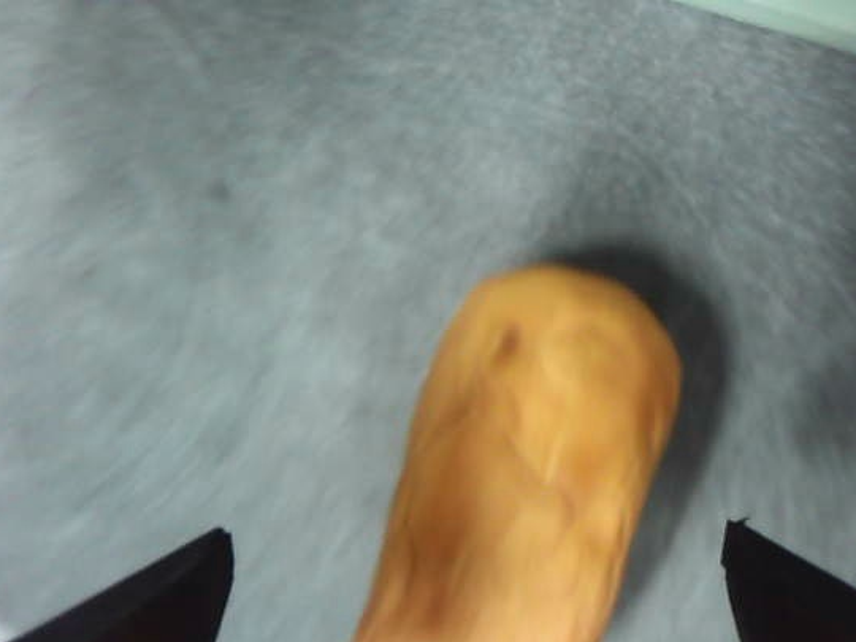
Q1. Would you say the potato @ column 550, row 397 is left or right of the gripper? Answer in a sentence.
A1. From the hand's current position, the potato @ column 550, row 397 is to the right.

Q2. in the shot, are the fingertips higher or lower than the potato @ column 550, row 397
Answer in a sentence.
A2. The fingertips are lower in the shot.

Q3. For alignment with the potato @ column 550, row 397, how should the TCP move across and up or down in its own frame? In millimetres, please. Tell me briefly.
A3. Shift 11 mm right and 26 mm up.

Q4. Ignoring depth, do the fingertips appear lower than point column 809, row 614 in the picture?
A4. No.

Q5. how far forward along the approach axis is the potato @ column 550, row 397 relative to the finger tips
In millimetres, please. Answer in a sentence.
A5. The approach depth from the fingertips to the potato @ column 550, row 397 is about 6 mm.

